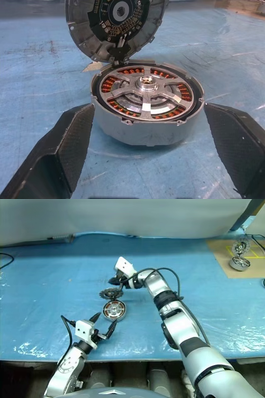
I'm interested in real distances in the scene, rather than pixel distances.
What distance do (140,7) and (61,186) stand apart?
0.142m

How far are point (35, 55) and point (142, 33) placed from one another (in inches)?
6.63

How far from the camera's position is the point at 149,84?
136 mm

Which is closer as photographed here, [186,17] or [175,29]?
[175,29]

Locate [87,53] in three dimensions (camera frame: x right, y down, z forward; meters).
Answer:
(-0.038, -0.040, 0.139)

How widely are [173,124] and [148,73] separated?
69 millimetres

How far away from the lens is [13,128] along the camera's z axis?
13.5cm

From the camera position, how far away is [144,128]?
105mm

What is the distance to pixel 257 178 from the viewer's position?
0.062m

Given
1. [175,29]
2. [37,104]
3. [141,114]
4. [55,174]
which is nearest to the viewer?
[55,174]

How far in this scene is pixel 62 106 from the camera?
160 mm

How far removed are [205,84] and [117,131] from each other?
14.6 centimetres

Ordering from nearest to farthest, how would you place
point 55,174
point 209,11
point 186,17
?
1. point 55,174
2. point 186,17
3. point 209,11

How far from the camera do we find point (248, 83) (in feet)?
0.705

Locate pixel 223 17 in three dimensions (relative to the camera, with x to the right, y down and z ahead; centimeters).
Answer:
(29.2, -26.8, 52.6)

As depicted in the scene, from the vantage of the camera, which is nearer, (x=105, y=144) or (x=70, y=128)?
(x=70, y=128)

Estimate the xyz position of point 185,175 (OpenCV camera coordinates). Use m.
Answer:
(0.037, 0.053, 0.114)

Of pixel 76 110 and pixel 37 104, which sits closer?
pixel 76 110

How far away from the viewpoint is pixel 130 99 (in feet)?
0.424

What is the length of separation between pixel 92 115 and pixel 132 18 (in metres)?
0.097

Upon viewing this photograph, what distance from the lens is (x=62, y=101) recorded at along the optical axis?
0.540ft

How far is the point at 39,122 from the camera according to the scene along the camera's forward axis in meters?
0.142

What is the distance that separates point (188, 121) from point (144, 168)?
45 mm
